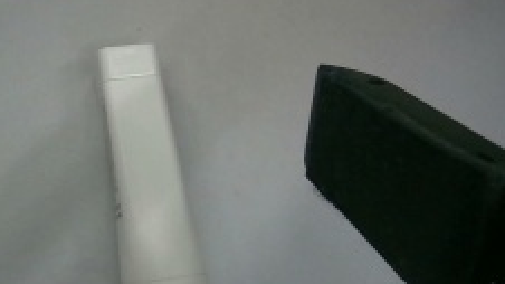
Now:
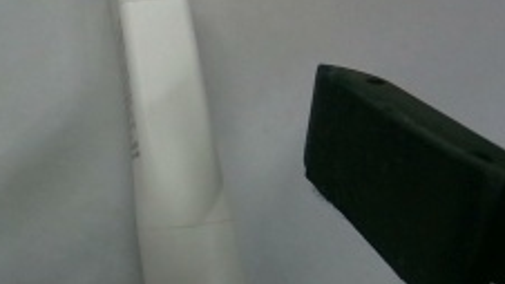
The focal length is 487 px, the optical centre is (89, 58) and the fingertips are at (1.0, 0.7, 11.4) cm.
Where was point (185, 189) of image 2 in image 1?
[163, 245]
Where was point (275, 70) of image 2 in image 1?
[243, 137]
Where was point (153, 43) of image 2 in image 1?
[131, 116]
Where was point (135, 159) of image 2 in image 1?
[118, 220]
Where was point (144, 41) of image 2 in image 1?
[123, 114]
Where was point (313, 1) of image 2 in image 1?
[274, 75]
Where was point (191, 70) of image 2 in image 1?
[165, 139]
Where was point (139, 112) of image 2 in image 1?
[121, 176]
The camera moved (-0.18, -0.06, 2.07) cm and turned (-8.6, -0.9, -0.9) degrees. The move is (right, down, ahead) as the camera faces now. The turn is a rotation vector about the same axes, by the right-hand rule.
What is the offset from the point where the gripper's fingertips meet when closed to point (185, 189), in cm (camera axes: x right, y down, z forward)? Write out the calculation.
Match in image 1: (163, 245)
Lens distortion: small
With the camera's turn undone = (163, 245) rotated by (8.6, 0.9, 0.9) degrees = (165, 167)
Parallax in y = 167 - 189 = -22 px
Pixels from centre = 167 - 58 = 109 px
Depth = (focal length · move down - pixels from centre · move ahead) / parallax = (487 · (-0.06) - 109 · 2.07) / (-22) = (-29.22 - 225.63) / (-22) = -254.85 / (-22) = 11.6 cm
Right of the camera = (x - centre x) · depth / focal length = (185 - 89) · 11.6 / 487 = 2.3 cm
Down from the camera = (y - centre y) · depth / focal length = (189 - 58) · 11.6 / 487 = 3.1 cm
Offset = (right, down, depth) - fingertips = (2.3, 3.1, 11.6) - (1.0, 0.7, 11.4) = (1.3, 2.4, 0.2) cm
Would closing now pinch that exact spot? no
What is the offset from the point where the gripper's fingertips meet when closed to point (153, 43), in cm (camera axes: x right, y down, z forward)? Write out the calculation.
Match in image 1: (131, 116)
Lens distortion: small
With the camera's turn undone = (131, 116) rotated by (8.6, 0.9, 0.9) degrees = (138, 43)
Parallax in x = 138 - 153 = -15 px
Pixels from centre = 138 - 89 = 49 px
Depth = (focal length · move right - pixels from centre · move ahead) / parallax = (487 · (-0.18) - 49 · 2.07) / (-15) = (-87.66 - 101.43) / (-15) = -189.09 / (-15) = 12.6 cm
Right of the camera = (x - centre x) · depth / focal length = (153 - 89) · 12.6 / 487 = 1.7 cm
Down from the camera = (y - centre y) · depth / focal length = (43 - 58) · 12.6 / 487 = -0.4 cm
Offset = (right, down, depth) - fingertips = (1.7, -0.4, 12.6) - (1.0, 0.7, 11.4) = (0.7, -1.1, 1.2) cm
Would closing now pinch that exact spot? no
